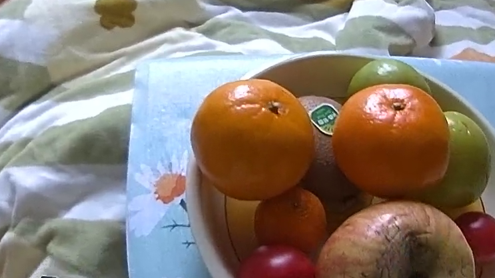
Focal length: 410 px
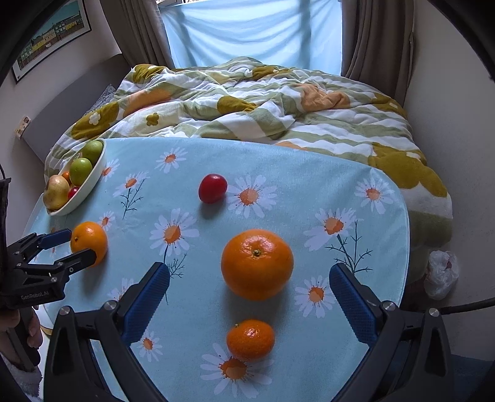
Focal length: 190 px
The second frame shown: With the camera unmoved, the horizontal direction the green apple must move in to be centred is right.
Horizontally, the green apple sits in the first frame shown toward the right.
